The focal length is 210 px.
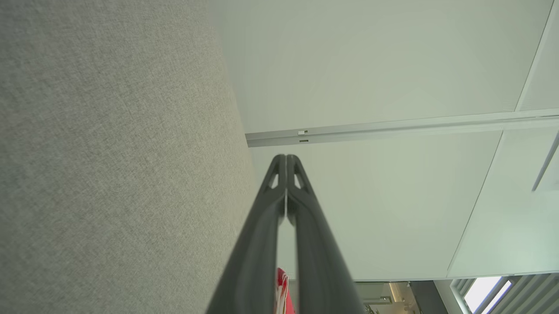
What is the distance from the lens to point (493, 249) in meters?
0.976

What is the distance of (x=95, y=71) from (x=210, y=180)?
18.2cm

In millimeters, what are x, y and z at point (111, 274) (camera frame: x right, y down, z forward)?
(-127, 95, 153)

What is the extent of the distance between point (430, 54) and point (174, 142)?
75.3 centimetres

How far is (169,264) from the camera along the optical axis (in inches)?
8.20

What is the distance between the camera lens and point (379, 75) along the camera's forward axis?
0.679 m

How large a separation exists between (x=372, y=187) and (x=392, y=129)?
0.933 ft

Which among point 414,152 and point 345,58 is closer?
point 345,58

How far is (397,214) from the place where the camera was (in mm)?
978

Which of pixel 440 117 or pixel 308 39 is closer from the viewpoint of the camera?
pixel 308 39

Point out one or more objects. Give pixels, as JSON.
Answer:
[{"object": "garment", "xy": [281, 288]}]

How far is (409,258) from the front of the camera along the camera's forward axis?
1099 mm

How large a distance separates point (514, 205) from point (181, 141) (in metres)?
1.290

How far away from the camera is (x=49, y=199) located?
118 mm

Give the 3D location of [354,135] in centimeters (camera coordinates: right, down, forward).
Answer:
(28.4, -5.1, 79.8)

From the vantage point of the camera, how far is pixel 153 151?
0.644 feet

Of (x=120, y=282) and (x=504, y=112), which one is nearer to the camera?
(x=120, y=282)

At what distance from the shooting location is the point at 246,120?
81.0 centimetres
